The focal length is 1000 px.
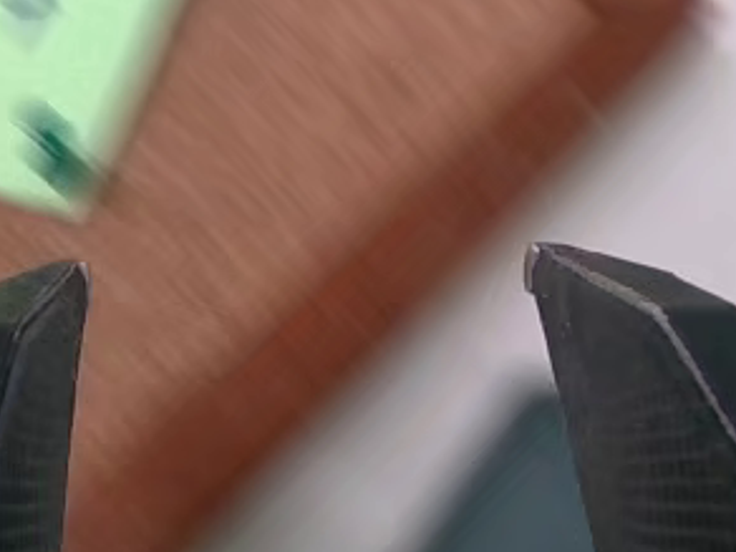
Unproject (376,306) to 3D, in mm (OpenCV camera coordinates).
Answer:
(1, 5, 174)

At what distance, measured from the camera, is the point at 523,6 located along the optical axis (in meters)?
0.209

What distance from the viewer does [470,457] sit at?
6.74 inches

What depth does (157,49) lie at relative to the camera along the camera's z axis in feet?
0.627

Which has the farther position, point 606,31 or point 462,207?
point 606,31

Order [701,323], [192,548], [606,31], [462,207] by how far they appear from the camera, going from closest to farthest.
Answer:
[701,323] → [192,548] → [462,207] → [606,31]

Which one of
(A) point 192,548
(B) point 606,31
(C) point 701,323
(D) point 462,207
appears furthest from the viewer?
(B) point 606,31

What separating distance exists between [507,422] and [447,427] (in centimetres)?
1.0

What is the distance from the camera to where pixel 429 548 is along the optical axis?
0.540ft

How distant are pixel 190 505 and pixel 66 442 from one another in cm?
6.7

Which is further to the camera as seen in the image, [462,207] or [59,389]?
[462,207]

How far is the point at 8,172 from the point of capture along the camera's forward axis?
0.572ft

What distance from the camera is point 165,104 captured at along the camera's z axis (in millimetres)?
186

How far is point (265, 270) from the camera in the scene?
0.174m

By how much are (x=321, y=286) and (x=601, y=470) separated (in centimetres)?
8.6

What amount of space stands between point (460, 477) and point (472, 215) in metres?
0.046

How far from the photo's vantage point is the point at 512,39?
20.5 centimetres

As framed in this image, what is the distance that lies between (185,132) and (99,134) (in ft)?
0.053

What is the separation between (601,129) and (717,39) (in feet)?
0.141

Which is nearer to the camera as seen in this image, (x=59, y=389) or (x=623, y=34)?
(x=59, y=389)

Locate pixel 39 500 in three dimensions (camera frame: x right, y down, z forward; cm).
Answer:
(-2.6, 1.8, 7.8)

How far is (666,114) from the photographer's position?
21.1 cm

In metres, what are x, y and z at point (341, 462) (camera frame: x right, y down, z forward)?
(-0.005, 0.030, 0.166)
